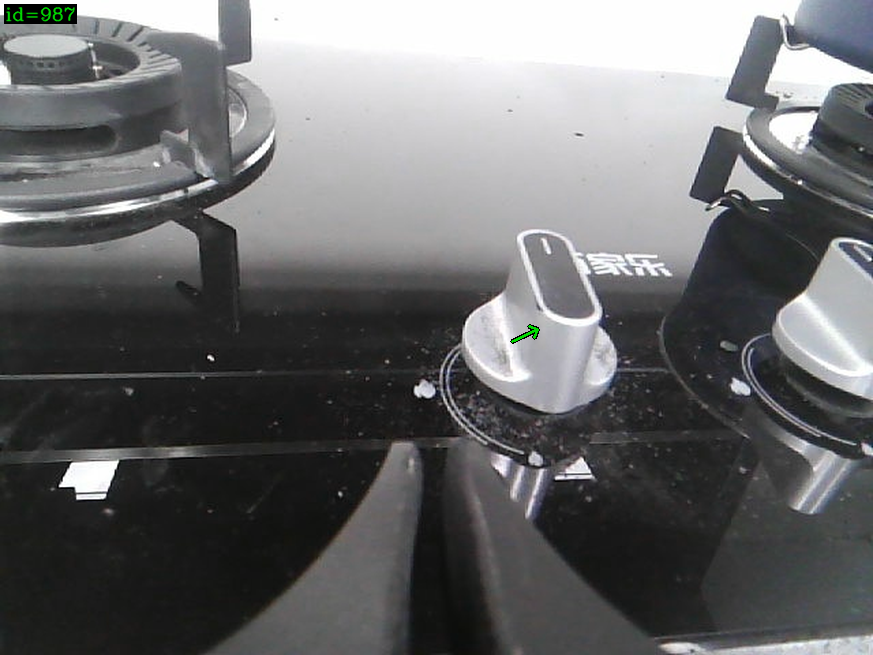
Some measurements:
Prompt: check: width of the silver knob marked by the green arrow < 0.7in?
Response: no

